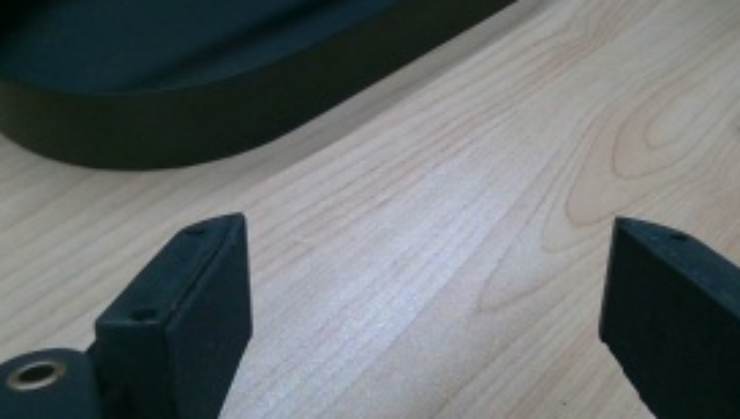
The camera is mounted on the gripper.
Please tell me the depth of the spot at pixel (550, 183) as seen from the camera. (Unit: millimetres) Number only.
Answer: 194
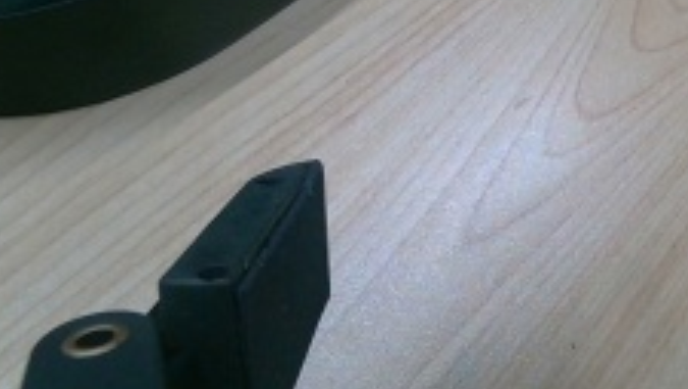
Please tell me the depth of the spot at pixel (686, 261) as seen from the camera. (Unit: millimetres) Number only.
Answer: 131
